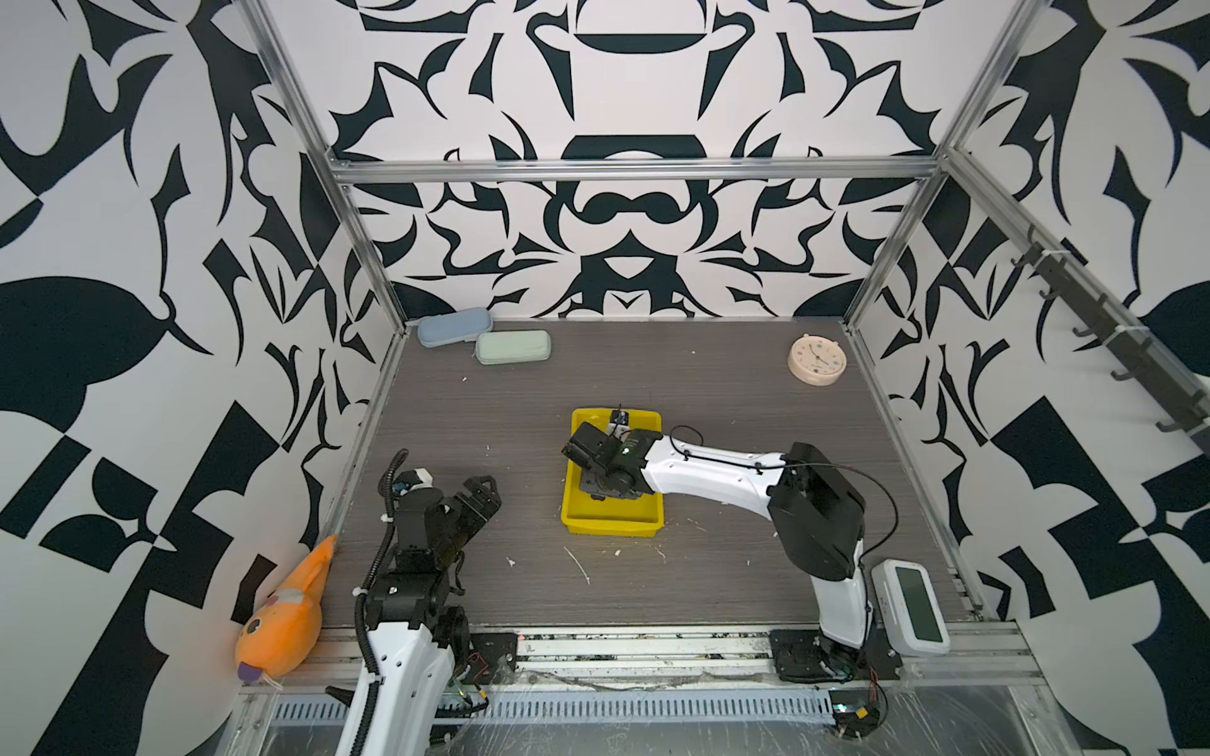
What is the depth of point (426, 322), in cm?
119.8
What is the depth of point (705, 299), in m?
1.246
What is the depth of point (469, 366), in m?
1.149
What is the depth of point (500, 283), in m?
1.194
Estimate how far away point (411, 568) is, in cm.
61.4
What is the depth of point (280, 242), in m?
0.807
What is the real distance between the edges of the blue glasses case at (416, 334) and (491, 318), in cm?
18.4
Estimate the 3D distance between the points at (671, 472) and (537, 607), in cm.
40.0
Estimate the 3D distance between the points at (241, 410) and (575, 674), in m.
0.662
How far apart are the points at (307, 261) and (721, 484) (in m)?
0.863
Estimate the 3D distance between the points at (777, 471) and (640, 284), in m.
0.747
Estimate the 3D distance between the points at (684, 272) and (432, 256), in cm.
60.6
